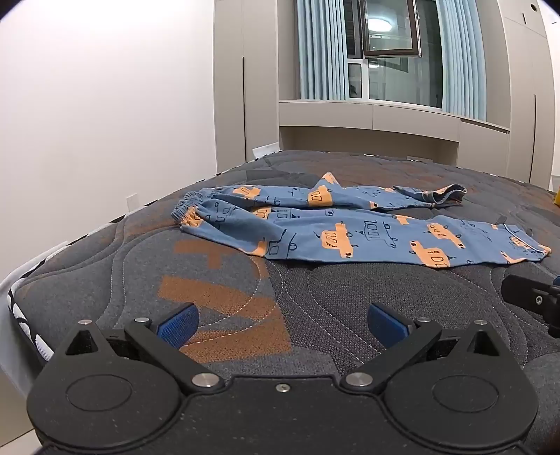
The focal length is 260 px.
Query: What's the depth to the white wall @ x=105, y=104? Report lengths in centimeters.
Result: 102.2 centimeters
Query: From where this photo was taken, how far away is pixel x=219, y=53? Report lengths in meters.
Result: 1.705 meters
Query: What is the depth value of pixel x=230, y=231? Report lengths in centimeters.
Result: 33.4 centimeters
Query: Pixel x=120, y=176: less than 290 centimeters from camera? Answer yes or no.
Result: Yes
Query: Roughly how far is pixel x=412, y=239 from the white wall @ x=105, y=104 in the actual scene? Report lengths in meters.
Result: 1.547 meters
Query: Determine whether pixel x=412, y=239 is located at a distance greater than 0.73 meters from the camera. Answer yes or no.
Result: No
